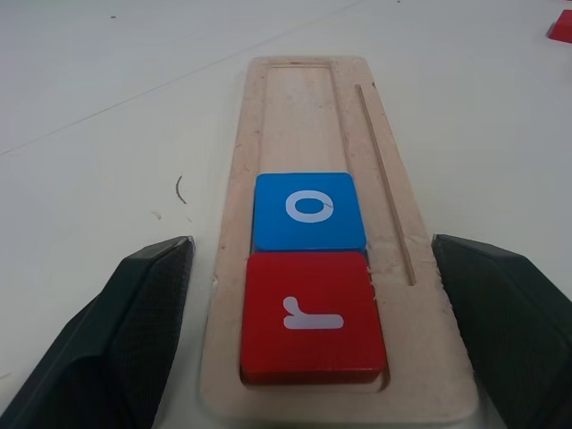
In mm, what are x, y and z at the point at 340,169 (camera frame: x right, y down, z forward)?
(19, -17, 124)

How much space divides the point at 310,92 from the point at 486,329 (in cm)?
12.2

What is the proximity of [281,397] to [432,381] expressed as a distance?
0.106ft

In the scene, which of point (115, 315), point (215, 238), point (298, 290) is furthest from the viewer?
point (215, 238)

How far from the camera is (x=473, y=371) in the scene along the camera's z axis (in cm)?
7.7

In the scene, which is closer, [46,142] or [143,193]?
[143,193]

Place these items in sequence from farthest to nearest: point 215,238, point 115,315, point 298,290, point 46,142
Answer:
point 46,142
point 215,238
point 298,290
point 115,315

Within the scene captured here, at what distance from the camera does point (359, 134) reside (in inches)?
5.34

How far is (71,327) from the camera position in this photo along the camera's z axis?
6.1 centimetres

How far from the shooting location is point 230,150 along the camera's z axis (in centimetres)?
14.3

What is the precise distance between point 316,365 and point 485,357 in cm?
3.6

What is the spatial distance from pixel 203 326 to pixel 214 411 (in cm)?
2.3

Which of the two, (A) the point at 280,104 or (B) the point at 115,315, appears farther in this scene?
(A) the point at 280,104

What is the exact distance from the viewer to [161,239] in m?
0.11

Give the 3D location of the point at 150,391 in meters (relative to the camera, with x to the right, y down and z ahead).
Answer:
(-0.027, 0.035, 0.069)

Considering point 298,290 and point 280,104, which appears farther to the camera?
point 280,104

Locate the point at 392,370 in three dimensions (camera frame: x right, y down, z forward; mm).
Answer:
(23, 33, 76)

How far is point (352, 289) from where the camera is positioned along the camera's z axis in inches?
3.30

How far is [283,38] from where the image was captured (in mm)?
212

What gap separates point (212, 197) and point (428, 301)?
7.7 centimetres

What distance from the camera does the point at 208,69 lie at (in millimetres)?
188

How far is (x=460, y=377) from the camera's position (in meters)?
0.07

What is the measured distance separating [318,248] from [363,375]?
33mm
